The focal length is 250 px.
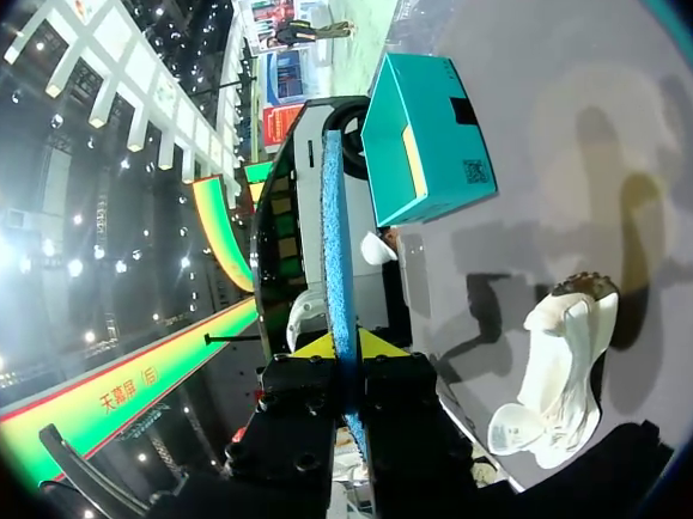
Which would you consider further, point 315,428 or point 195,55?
point 195,55

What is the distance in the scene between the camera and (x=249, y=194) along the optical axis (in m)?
6.601

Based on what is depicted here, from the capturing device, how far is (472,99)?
355 mm

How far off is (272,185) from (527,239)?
2.686 metres

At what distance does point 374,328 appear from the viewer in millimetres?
2774

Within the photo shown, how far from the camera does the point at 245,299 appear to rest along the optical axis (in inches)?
285.21

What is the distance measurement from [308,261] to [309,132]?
4.848 ft

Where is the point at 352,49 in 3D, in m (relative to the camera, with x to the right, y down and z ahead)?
(0.097, -3.728, 3.393)

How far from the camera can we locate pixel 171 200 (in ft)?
18.519

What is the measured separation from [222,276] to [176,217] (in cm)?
222.4

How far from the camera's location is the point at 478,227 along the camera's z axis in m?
0.449

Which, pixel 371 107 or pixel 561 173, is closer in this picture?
pixel 561 173

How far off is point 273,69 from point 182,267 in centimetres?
626.8

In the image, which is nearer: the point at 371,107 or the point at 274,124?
the point at 371,107

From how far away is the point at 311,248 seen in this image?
2612 mm

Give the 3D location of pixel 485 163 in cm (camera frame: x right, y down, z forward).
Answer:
(23.7, -16.0, 36.3)

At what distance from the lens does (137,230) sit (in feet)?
14.736

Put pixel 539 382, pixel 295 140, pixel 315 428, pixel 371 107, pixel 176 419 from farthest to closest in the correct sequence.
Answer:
pixel 176 419, pixel 295 140, pixel 371 107, pixel 539 382, pixel 315 428

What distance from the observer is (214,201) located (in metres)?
6.373

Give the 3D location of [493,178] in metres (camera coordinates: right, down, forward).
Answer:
(0.254, -0.135, 0.368)

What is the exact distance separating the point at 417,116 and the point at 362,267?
2337 mm

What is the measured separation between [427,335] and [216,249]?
6.974 m

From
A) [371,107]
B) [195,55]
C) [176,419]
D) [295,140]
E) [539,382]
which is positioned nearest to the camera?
[539,382]
